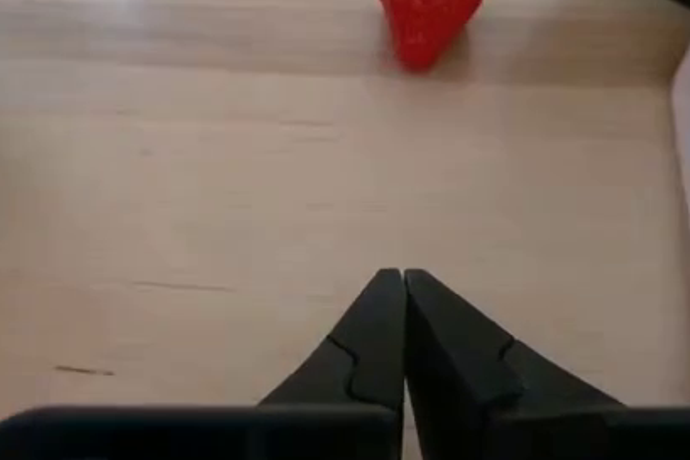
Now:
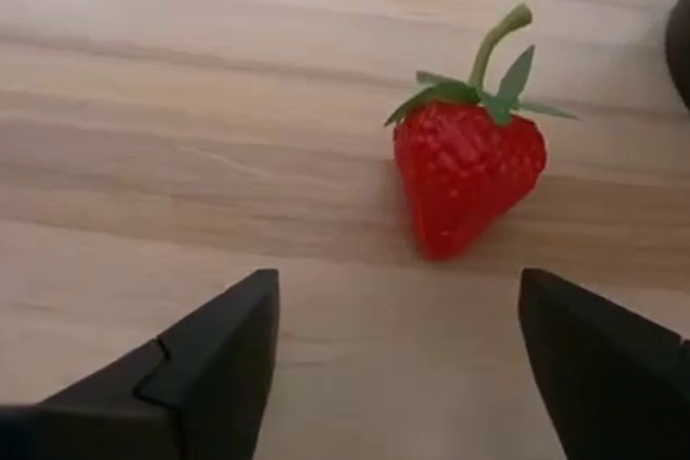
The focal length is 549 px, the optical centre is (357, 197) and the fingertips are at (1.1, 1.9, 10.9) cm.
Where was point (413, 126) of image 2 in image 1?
out of view
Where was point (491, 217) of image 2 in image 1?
[451, 27]
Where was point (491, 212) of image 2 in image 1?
[449, 21]
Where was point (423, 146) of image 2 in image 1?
out of view
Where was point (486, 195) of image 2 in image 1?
[442, 2]
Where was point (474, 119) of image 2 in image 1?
out of view
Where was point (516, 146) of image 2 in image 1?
out of view
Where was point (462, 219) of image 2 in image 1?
[427, 27]
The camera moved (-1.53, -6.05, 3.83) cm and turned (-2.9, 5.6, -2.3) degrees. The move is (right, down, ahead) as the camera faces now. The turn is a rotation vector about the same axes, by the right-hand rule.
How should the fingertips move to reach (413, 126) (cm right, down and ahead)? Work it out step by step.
In image 1: out of view, so can't triangulate
Depth ≈ 11.5 cm
Right of the camera = (x − centre x) × depth ÷ focal length = (413 − 357) × 11.5 ÷ 549 = 1.2 cm
Down from the camera = (y − centre y) × depth ÷ focal length = (126 − 197) × 11.5 ÷ 549 = -1.5 cm
From the fingertips = (right, down, depth) − fingertips = (1.2, -1.5, 11.5) − (1.1, 1.9, 10.9) = (0.1, -3.4, 0.6) cm
Between the fingers? no
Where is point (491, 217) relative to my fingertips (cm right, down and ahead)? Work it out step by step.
In image 1: (451, 27)
Lens distortion: small
With the camera's turn undone = (451, 27) rotated by (2.9, -5.6, 2.3) degrees = (405, 1)
Disparity in y = 1 − 217 = -216 px
Pixels from centre = 1 − 197 = -196 px
Depth = (focal length × move down − pixels from centre × move ahead) ÷ disparity = (549 × (-6.05) − (-196) × 3.83) ÷ (-216) = (-3321.45 − (-750.68)) ÷ (-216) = -2570.77 ÷ (-216) = 11.9 cm
Right of the camera = (x − centre x) × depth ÷ focal length = (491 − 357) × 11.9 ÷ 549 = 2.9 cm
Down from the camera = (y − centre y) × depth ÷ focal length = (217 − 197) × 11.9 ÷ 549 = 0.4 cm
From the fingertips = (right, down, depth) − fingertips = (2.9, 0.4, 11.9) − (1.1, 1.9, 10.9) = (1.8, -1.5, 1.0) cm
Between the fingers? maybe
